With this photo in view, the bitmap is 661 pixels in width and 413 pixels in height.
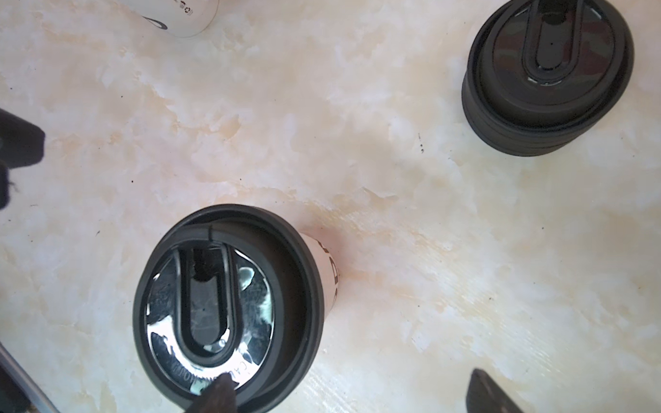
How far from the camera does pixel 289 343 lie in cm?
12.8

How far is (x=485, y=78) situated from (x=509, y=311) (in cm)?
14.9

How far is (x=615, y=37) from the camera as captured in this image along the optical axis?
17.0 cm

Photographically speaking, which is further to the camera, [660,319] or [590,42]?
[660,319]

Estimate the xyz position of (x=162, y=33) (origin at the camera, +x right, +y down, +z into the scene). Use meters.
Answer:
(-0.153, -0.148, 0.306)

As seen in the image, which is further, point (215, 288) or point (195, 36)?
point (195, 36)

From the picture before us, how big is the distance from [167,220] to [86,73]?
0.161m

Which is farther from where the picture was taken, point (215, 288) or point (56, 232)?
point (56, 232)

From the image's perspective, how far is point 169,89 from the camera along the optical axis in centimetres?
29.8

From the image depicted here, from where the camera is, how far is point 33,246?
313 mm

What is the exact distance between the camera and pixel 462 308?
0.751 feet

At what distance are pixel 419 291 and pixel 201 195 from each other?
19.3 centimetres

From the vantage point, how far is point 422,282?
9.31 inches

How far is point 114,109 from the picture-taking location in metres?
0.308

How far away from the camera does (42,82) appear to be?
12.97 inches

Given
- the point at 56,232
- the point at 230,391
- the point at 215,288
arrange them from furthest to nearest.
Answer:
the point at 56,232 → the point at 215,288 → the point at 230,391

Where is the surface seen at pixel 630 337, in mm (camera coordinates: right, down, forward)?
(200, 81, 205)

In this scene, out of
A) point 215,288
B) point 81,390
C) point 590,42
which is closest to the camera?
point 215,288

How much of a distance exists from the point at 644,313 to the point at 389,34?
26.0 cm

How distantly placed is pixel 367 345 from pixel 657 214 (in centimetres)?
21.7

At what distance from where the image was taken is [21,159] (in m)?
0.135

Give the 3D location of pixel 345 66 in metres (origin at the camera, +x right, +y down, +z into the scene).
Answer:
(0.013, -0.106, 0.266)

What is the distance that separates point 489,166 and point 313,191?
0.442 feet
